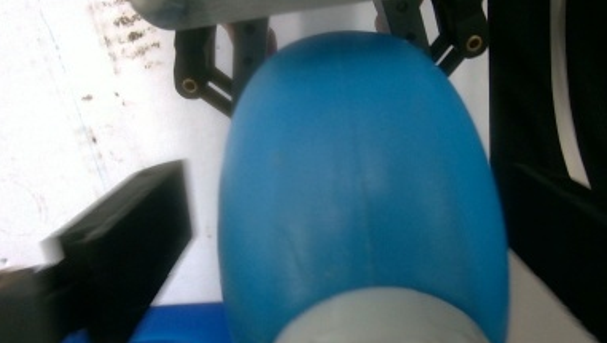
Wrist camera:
Query: What depth does the camera see the spot at (481, 35) at, in centimetres? Just the number.
Result: 11.0
Query: The spot at (140, 112) and the spot at (458, 7): which of them is farther from the lens?
Result: spot at (140, 112)
Query: The spot at (8, 120) is further than the spot at (117, 260) by how much, in centimetres? Just the number.
Result: 20.3
Query: Find the depth of the spot at (107, 141). In centimetres, please. Just the number.
Result: 26.8
Query: What's the 3D distance the spot at (8, 120) to the spot at (222, 134), in centimetres? Just the number.
Result: 16.8
Query: Find the depth of the spot at (222, 134). In centimetres, please. Just the number.
Result: 25.9
Query: Distance between the spot at (140, 112) and the spot at (107, 141) please
In centimetres, please. Just the number.
Result: 3.7
Query: Could you work out the distance between the spot at (117, 260) and the spot at (458, 7), in centimetres? Just the number.
Result: 11.1
